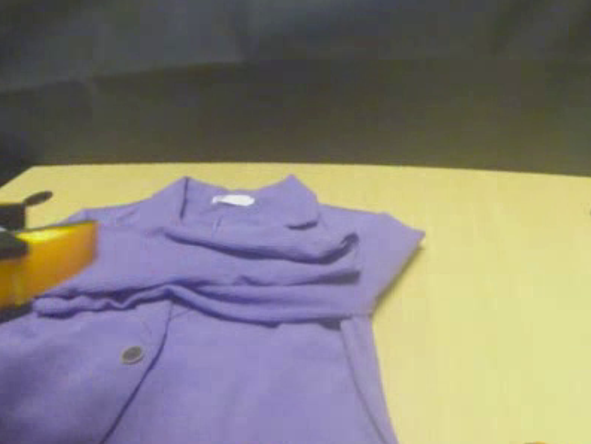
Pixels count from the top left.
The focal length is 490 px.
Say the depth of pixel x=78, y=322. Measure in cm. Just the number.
39
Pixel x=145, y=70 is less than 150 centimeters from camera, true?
Yep
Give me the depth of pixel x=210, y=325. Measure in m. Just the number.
0.38
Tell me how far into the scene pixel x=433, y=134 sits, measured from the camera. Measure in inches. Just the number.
26
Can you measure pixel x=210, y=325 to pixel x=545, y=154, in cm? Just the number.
55
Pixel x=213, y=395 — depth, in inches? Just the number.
12
